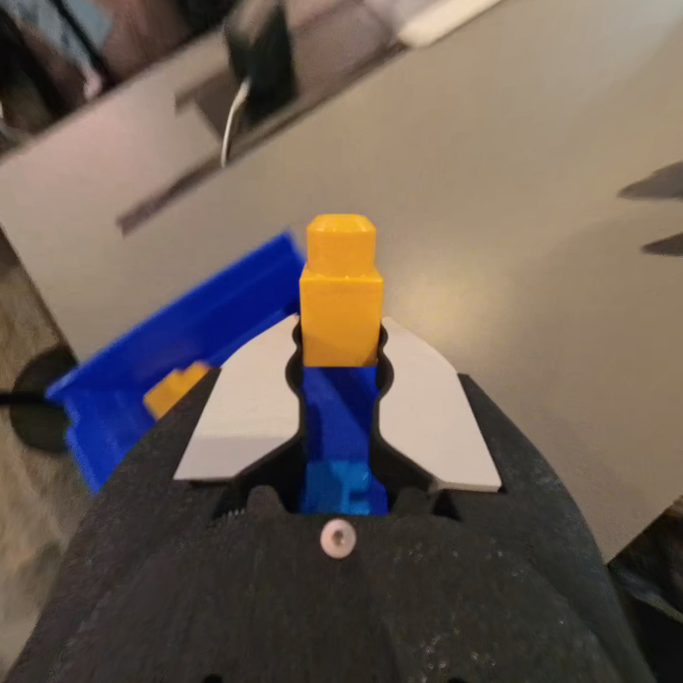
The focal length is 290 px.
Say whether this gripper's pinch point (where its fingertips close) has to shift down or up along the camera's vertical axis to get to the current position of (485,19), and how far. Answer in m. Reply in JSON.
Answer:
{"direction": "up", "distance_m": 0.410}

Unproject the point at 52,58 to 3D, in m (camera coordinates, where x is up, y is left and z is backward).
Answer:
(1.236, 1.261, -1.250)

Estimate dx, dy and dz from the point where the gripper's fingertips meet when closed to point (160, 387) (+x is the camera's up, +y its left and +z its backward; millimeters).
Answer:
(-54, 172, -130)

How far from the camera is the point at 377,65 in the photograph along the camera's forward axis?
36.6 cm

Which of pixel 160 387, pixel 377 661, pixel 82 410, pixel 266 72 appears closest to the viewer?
pixel 377 661

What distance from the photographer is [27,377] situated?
3.256 ft

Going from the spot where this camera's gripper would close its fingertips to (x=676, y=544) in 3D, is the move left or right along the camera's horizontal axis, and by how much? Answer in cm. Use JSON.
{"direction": "right", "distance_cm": 35.4}

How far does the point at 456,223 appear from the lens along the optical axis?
0.333 metres

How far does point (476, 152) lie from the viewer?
13.62 inches

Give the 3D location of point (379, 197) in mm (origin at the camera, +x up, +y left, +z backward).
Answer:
(170, -45, -339)

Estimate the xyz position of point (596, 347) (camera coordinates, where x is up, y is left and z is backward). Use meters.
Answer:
(-0.006, -0.273, -0.307)

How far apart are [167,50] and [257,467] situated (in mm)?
1895

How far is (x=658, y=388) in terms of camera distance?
0.299 meters

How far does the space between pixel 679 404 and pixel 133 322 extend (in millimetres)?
589

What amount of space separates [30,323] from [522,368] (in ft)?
5.267

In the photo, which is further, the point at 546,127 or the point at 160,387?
the point at 546,127

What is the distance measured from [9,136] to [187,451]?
6.343ft

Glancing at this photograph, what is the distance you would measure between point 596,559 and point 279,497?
257 millimetres

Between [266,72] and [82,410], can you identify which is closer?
[82,410]

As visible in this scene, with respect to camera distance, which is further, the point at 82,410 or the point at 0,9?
the point at 0,9

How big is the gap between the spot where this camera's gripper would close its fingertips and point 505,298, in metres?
0.255

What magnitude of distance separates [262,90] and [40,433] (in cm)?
125.1

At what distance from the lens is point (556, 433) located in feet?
0.965

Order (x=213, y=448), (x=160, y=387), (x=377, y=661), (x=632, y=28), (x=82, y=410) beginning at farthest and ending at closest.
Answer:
(x=632, y=28) → (x=160, y=387) → (x=82, y=410) → (x=213, y=448) → (x=377, y=661)

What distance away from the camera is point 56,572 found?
3.156 feet

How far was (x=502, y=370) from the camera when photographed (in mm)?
306

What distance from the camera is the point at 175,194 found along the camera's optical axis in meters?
0.345
